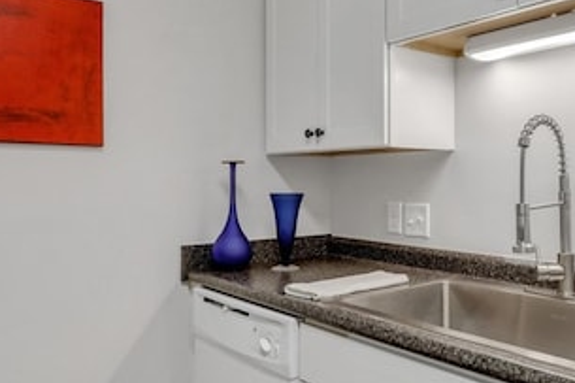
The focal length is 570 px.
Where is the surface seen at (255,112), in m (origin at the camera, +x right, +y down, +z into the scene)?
(-0.11, -0.31, 2.23)

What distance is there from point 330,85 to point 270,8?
508 millimetres

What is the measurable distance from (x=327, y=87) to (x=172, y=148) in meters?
0.58

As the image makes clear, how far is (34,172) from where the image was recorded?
1815mm

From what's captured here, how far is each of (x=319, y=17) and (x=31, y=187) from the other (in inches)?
41.5

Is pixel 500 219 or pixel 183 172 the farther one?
pixel 183 172

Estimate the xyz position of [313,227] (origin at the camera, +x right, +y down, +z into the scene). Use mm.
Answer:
(122, 150, 2398)

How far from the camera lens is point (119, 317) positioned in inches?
77.1

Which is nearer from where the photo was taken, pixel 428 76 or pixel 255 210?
pixel 428 76

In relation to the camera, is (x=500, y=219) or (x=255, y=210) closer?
(x=500, y=219)

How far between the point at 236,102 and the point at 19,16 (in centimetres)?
73

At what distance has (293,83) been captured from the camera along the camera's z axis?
2095 mm

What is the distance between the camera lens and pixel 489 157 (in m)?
1.76

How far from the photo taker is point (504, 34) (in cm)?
149

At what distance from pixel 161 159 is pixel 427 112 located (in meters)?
0.92

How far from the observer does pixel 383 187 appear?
7.13 ft

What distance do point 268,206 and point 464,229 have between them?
783 millimetres

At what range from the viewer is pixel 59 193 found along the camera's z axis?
1.85 m

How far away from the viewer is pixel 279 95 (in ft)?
7.11

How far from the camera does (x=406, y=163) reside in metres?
2.08

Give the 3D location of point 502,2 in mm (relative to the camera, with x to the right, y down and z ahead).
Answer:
(537, -471, 1341)
